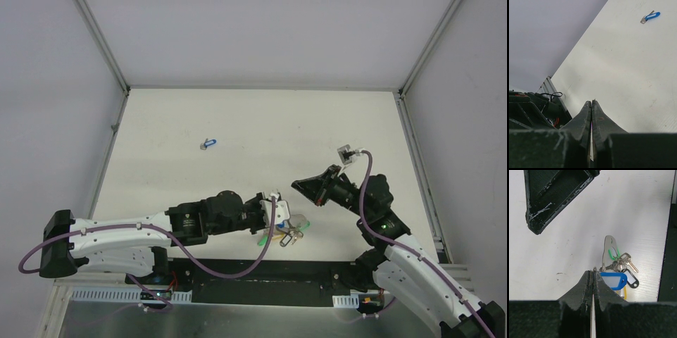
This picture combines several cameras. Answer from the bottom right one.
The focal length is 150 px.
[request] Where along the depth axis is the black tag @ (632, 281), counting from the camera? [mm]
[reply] approximately 326 millimeters
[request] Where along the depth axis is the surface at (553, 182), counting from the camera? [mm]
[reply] approximately 145 millimeters
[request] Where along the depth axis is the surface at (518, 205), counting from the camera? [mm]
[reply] approximately 493 millimeters
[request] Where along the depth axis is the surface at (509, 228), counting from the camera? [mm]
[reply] approximately 476 millimeters
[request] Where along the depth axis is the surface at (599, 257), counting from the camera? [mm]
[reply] approximately 366 millimeters
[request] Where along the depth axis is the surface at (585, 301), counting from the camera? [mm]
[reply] approximately 76 millimeters
